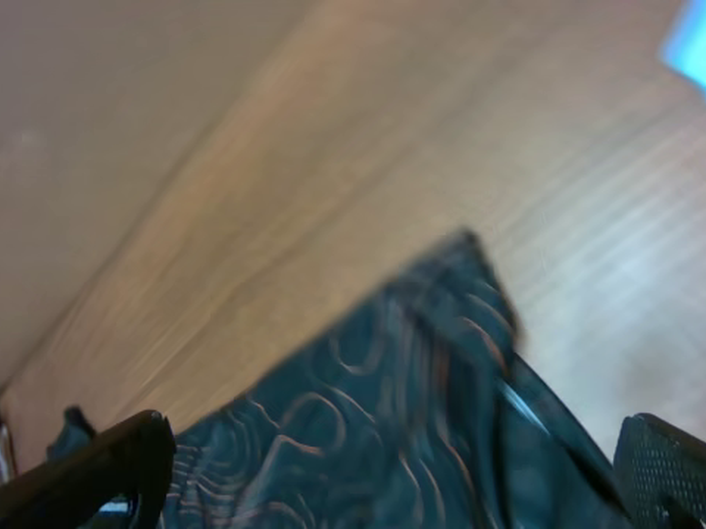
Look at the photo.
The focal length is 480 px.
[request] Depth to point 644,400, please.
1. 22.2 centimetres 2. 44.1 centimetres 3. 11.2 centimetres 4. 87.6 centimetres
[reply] 1
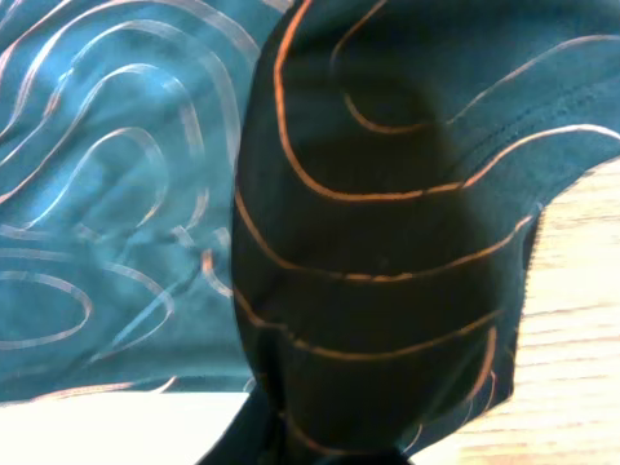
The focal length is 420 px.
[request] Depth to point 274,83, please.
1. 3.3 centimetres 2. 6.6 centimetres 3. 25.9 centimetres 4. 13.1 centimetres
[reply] 4
